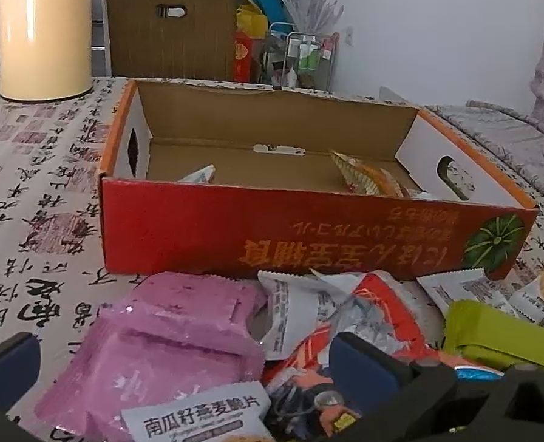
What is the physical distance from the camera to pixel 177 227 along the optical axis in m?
0.262

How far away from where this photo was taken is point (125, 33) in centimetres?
108.0

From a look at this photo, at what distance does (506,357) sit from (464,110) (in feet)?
2.280

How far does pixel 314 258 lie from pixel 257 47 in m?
2.178

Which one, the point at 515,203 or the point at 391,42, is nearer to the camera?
the point at 515,203

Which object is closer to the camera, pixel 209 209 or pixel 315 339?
pixel 315 339

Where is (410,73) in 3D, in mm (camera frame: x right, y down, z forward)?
(503, -509, 1493)

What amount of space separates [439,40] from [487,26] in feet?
0.779

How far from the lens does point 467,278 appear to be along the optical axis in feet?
1.058

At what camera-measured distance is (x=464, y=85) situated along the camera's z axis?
1208 millimetres

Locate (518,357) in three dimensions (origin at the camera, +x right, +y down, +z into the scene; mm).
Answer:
(151, 79, 235)

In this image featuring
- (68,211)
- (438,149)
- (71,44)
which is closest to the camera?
(68,211)

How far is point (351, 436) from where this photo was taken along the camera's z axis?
7.0cm

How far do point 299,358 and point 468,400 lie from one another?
0.124 metres

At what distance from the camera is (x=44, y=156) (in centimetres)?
40.0

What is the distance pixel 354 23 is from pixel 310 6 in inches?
25.37

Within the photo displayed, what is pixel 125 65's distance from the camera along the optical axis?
1115 mm

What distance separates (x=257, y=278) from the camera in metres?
0.296

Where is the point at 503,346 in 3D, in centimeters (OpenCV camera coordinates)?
(14.2, 7.3, 23.9)

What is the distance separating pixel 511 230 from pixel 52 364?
1.066 ft

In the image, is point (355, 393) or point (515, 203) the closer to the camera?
point (355, 393)

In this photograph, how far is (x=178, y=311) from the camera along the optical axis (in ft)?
0.676

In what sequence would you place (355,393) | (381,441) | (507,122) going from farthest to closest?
(507,122), (355,393), (381,441)
